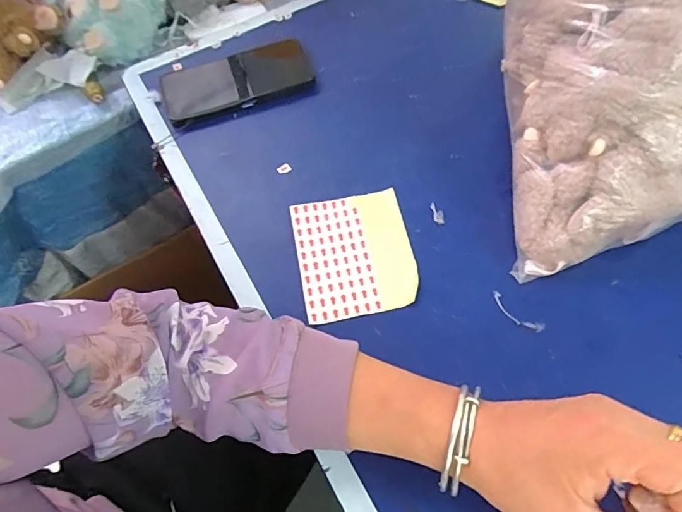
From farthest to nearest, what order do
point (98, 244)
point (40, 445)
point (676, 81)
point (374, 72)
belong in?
point (98, 244) > point (374, 72) > point (676, 81) > point (40, 445)

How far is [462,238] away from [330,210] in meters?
0.125

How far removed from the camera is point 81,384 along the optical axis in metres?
0.256

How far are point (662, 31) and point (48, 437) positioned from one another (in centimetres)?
45.0

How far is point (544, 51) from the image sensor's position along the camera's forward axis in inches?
14.70

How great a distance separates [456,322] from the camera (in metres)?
0.375

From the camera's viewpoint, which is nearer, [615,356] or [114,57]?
[615,356]

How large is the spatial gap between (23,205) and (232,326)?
1.337 feet

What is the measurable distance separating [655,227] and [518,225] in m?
0.105

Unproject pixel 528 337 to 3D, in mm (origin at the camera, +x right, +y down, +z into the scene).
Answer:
(150, 65, 364)

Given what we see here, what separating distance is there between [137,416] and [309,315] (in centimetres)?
14.7

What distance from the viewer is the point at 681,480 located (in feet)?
0.643

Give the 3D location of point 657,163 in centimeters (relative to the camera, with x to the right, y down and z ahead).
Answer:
(23.1, -6.7, 32.9)

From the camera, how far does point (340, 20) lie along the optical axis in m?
0.588

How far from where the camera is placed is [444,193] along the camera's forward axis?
0.439 meters

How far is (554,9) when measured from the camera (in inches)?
13.98

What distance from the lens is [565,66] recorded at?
35.4cm

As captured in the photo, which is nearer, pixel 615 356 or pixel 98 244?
pixel 615 356

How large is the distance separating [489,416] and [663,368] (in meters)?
0.175

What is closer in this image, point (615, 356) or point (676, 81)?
point (676, 81)

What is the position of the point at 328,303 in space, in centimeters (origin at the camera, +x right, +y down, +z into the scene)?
(-1.1, 4.0, 38.9)

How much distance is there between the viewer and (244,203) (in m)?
0.456

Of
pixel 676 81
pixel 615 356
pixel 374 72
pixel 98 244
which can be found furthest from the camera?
pixel 98 244
